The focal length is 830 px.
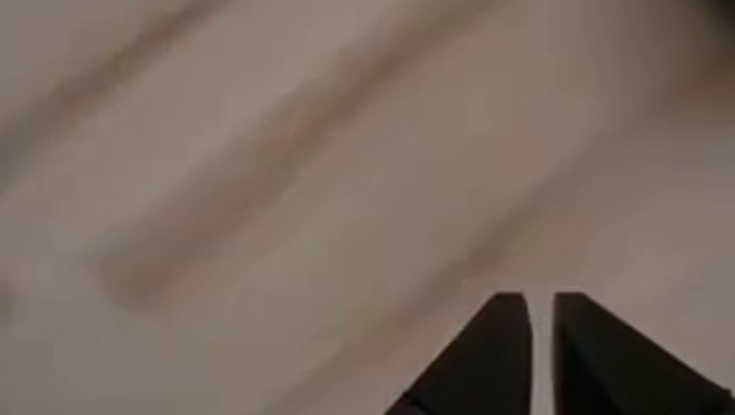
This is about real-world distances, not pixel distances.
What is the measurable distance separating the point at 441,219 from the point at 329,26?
0.294ft

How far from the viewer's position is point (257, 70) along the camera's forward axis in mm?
338

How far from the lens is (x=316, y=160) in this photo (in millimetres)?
339

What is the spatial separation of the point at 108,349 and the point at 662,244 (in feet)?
0.749

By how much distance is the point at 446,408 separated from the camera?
7.2cm

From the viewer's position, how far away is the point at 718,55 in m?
0.332

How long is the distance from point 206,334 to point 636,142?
19.2 cm

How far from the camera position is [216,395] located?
0.343m

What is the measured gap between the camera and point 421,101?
337 millimetres

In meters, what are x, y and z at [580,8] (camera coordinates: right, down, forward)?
(0.088, -0.082, 0.333)

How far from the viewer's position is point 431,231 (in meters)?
0.338

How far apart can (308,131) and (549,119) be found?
0.098 meters

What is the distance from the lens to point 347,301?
340mm

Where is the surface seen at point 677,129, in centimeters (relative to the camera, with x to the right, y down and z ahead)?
(13.0, -3.3, 33.4)

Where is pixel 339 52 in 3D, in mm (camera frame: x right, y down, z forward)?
(-10, -62, 337)

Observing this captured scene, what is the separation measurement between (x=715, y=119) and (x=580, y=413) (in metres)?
0.282

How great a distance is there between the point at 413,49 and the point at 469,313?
11.0 cm

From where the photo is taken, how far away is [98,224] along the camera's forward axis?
0.341 metres
